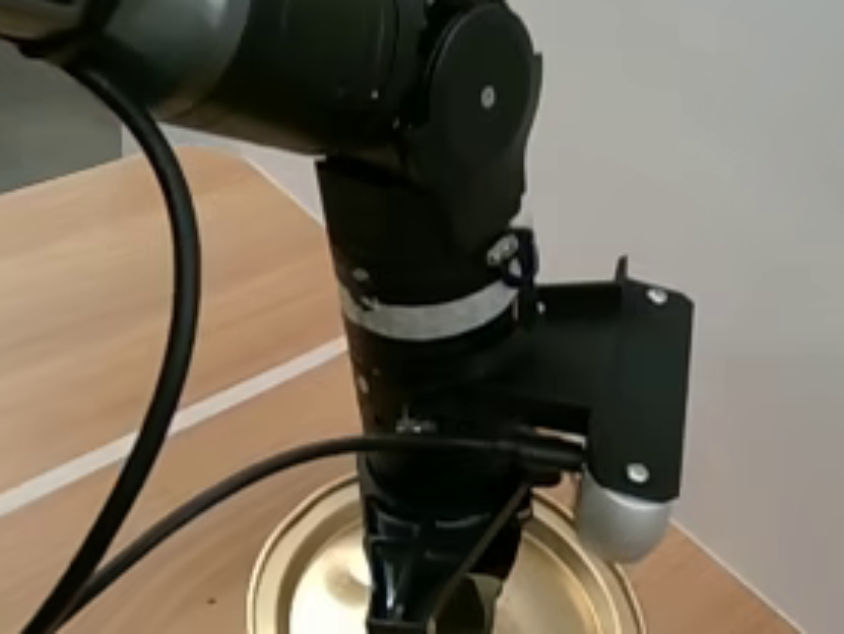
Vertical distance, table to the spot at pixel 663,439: 22.4 cm
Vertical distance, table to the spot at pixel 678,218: 16.7 cm
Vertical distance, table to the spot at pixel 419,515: 16.8 cm
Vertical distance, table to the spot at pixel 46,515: 0.0 cm
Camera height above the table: 47.9 cm
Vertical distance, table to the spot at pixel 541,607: 6.9 cm
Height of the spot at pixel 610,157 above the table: 17.3 cm
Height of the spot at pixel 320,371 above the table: 0.0 cm
